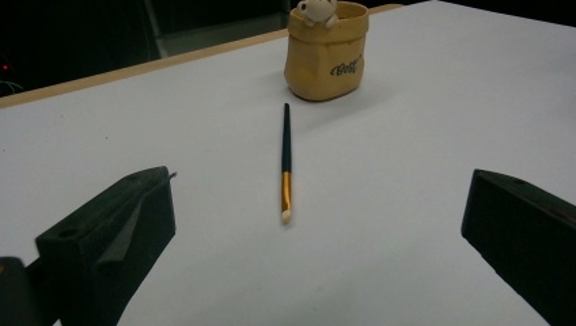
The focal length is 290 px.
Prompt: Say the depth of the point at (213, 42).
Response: About 163.1cm.

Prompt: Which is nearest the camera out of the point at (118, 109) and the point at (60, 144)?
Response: The point at (60, 144).

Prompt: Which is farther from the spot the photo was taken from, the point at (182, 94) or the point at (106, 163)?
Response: The point at (182, 94).

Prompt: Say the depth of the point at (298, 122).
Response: About 27.8cm.

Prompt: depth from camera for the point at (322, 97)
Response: About 29.7cm.

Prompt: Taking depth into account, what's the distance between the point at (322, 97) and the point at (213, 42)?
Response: About 153.7cm.

